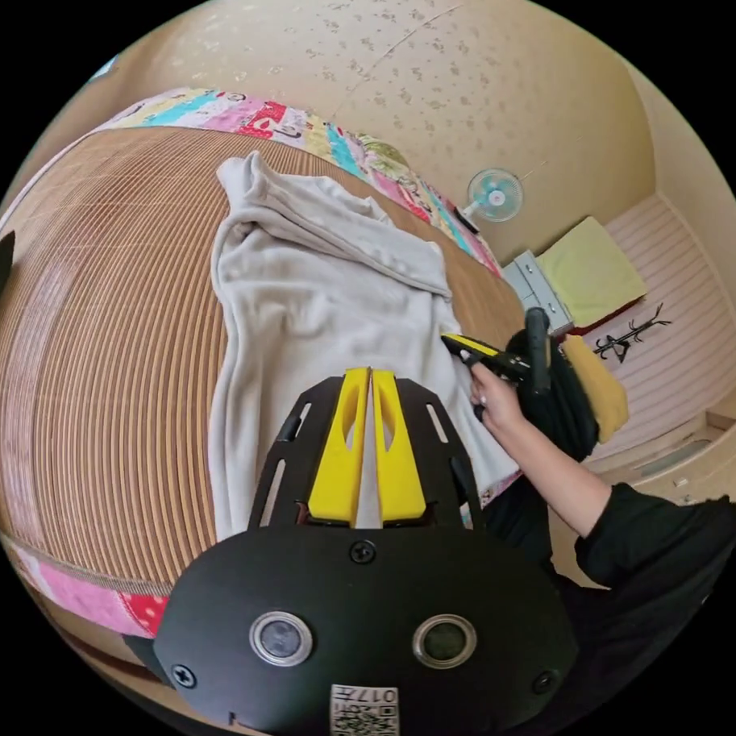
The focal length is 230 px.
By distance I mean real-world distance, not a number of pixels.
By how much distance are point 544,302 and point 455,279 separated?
8.395 ft

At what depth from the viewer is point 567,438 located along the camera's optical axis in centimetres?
57.4

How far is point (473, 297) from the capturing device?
973 mm

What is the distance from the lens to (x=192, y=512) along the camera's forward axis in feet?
0.58

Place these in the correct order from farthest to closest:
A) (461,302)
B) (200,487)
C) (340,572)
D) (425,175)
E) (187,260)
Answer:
(425,175) > (461,302) > (187,260) > (200,487) > (340,572)

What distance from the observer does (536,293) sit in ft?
8.32

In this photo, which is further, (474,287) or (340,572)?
(474,287)

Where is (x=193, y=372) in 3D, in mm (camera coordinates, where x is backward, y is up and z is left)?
(-241, -3, 221)

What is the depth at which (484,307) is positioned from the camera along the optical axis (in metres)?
1.01

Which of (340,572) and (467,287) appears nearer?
(340,572)

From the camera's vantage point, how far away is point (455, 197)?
6.260ft

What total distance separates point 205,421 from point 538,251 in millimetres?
4206

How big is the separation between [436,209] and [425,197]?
0.432 ft

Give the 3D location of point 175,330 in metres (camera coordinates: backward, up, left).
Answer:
(-0.244, 0.054, 0.262)

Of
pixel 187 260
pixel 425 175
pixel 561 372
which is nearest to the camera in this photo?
pixel 187 260

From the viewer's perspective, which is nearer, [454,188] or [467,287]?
[467,287]

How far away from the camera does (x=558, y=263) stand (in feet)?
7.94

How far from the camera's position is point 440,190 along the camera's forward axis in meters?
1.84

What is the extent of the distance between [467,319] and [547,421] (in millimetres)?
466

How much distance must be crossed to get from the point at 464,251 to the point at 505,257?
2.23 m

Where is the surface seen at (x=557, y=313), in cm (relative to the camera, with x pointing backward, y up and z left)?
(-232.7, 74.3, -247.6)

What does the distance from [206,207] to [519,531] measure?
1329 millimetres

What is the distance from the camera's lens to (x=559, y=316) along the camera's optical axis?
2305mm
